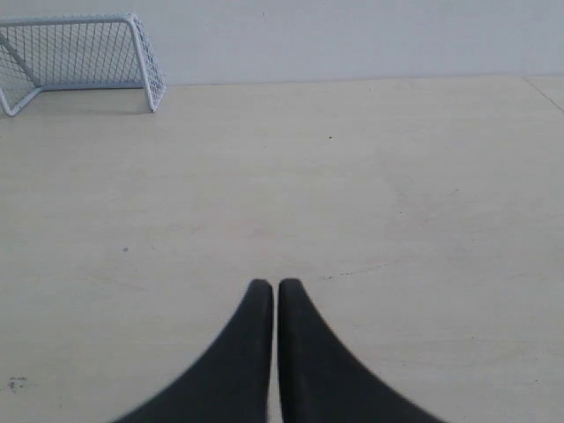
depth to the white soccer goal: 61.6 centimeters
